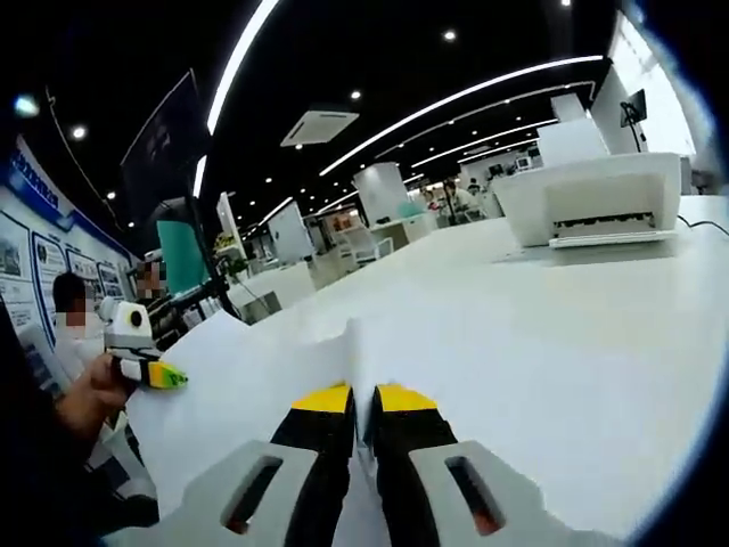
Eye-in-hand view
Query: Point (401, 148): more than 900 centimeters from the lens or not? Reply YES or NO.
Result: NO
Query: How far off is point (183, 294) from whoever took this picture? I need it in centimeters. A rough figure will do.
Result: About 61 centimeters from the camera.
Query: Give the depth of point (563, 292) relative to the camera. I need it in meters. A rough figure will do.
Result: Maybe 0.21 meters.
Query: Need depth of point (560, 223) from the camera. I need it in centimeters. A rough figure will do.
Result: 34 centimeters.
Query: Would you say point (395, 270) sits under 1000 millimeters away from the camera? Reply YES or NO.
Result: YES
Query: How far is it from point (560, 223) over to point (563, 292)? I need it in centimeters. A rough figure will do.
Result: ~24 centimeters
